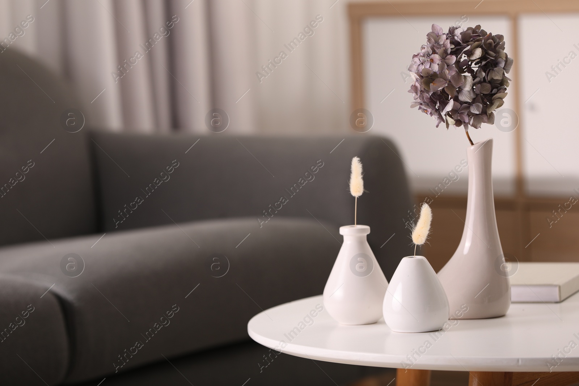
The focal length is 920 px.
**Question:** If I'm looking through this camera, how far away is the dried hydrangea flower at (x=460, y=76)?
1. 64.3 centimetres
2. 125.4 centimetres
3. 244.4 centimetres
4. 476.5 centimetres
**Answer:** 2

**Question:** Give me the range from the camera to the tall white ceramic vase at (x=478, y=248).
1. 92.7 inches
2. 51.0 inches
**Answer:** 2

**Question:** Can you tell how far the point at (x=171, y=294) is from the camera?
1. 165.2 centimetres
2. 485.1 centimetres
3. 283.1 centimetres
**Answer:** 1

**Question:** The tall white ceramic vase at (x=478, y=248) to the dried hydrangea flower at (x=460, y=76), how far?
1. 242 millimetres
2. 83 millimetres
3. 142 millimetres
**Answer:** 1

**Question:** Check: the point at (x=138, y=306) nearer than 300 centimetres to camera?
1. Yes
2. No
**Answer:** 1

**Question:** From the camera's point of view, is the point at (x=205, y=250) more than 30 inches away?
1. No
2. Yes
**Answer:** 2

